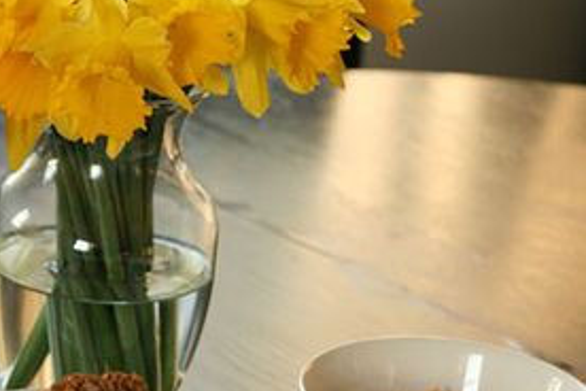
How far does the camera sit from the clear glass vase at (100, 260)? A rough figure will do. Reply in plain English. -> The z-distance from the camera to the clear glass vase at (100, 260) is 1.4m.
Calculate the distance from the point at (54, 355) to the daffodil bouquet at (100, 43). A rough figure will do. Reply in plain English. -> Taking depth into account, the point at (54, 355) and the daffodil bouquet at (100, 43) are 0.2m apart.
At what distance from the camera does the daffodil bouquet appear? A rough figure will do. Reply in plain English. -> The daffodil bouquet appears at a camera distance of 1.3m.
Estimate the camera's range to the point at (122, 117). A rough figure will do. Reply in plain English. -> From the lens, the point at (122, 117) is about 1.3m away.
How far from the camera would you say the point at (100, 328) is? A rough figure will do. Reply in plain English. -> Seen from the camera, the point at (100, 328) lies at a depth of 1.5m.
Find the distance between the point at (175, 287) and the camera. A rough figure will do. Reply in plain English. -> By my estimate, the point at (175, 287) is 1.5m from the camera.
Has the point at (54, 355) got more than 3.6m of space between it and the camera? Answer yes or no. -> No
